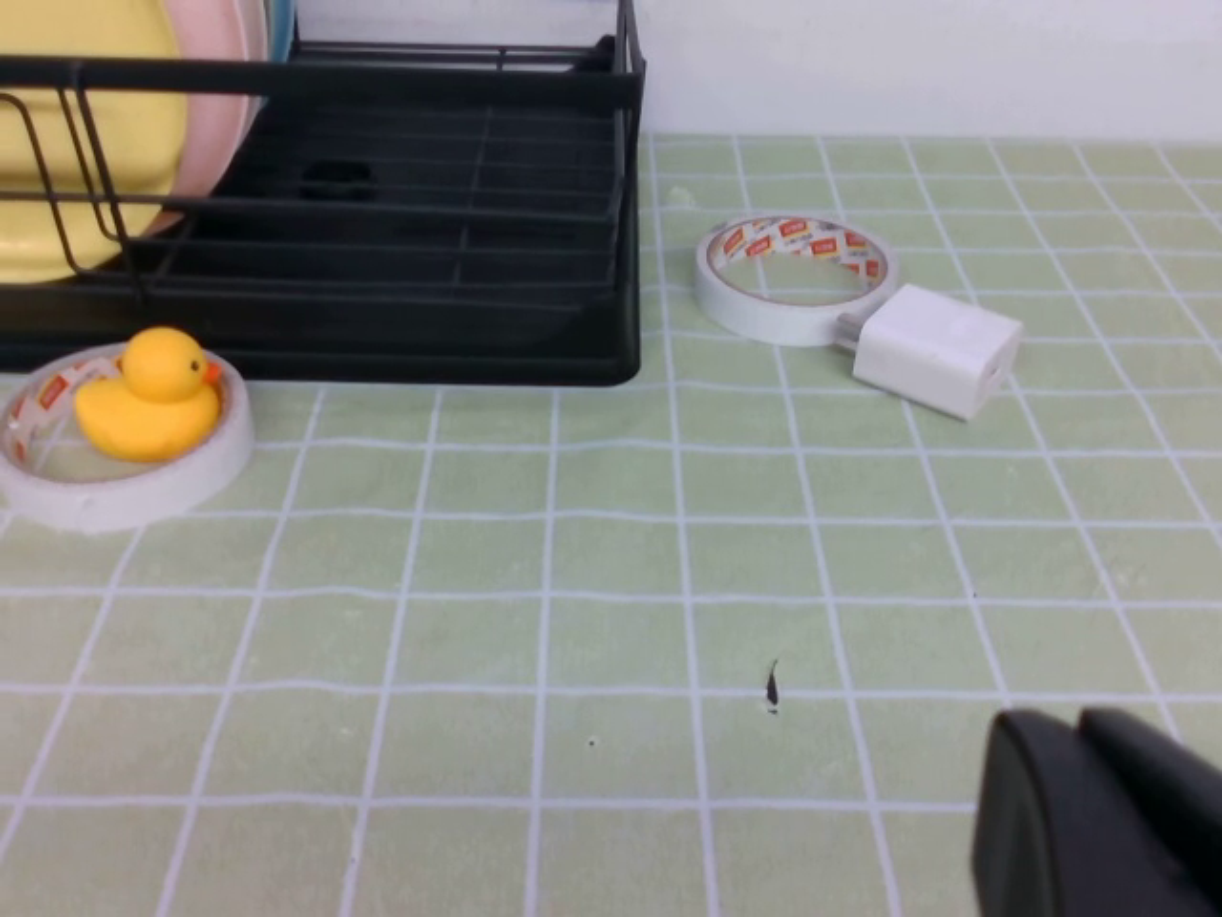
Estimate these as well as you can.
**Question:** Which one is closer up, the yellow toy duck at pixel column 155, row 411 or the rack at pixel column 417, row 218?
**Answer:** the yellow toy duck

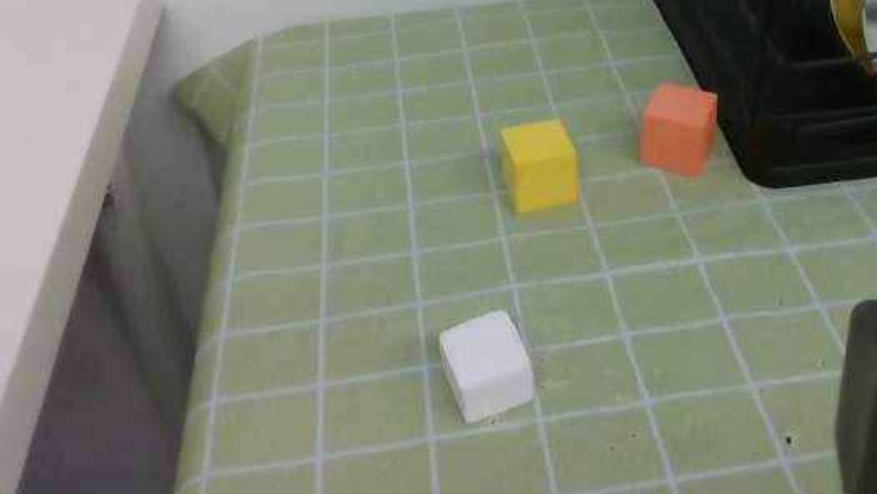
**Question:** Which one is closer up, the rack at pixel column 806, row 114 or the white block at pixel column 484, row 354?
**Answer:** the white block

